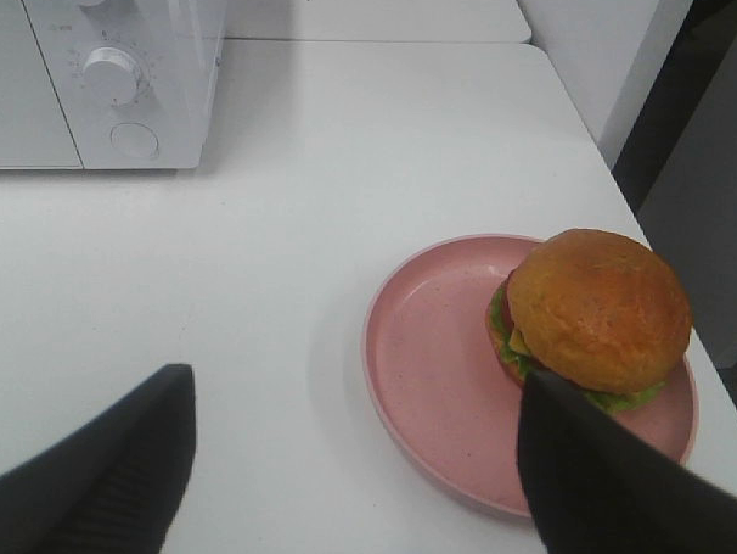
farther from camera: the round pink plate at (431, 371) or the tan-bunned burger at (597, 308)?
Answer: The round pink plate.
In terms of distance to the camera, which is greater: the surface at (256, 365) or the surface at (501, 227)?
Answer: The surface at (501, 227).
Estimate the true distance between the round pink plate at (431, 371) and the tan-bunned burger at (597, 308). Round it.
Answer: 5 inches.
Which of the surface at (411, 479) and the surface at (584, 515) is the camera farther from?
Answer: The surface at (411, 479).
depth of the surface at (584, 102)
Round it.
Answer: 24 inches.
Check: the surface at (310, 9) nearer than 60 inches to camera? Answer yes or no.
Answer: Yes.
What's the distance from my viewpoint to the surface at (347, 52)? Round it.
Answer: 26 inches.
